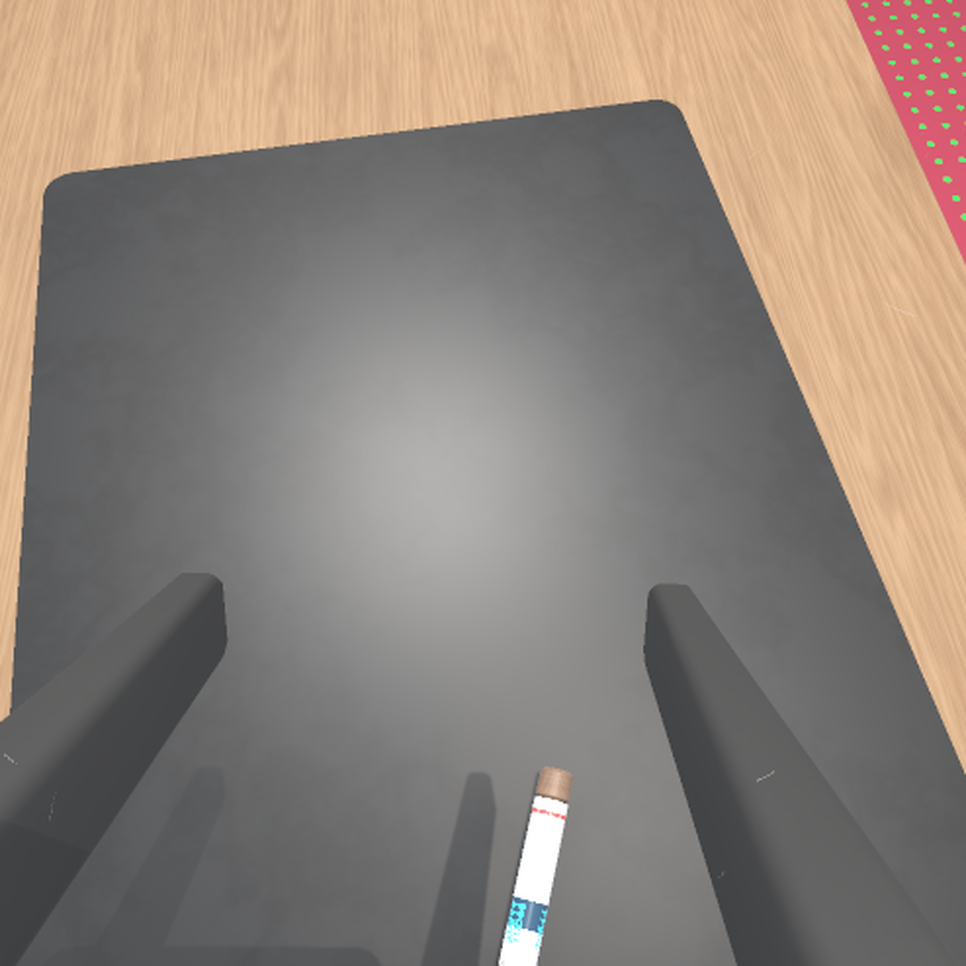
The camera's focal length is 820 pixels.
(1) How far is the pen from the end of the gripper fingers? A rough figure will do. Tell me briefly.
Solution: The pen sits 14 centimeters from the gripper's fingertips.
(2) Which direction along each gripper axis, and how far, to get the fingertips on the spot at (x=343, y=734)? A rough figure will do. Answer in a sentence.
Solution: The fingertips will meet the spot at (x=343, y=734) after a gripper-frame move of 4 centimeters to the left, 9 centimeters down and 11 centimeters forward.
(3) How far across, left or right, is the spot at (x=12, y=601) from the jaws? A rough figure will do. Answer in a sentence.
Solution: The left/right gap between the gripper fingers and the spot at (x=12, y=601) measures 15 centimeters to the left.
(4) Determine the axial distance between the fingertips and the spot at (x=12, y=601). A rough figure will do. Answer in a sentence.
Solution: In the gripper's forward direction, the gap from the tips to the spot at (x=12, y=601) measures 13 centimeters.
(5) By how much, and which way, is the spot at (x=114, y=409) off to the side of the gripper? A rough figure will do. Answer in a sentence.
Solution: The side-to-side move that centers the gripper on the spot at (x=114, y=409) is 14 centimeters to the left.
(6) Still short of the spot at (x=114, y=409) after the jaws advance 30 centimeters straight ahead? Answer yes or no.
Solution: no
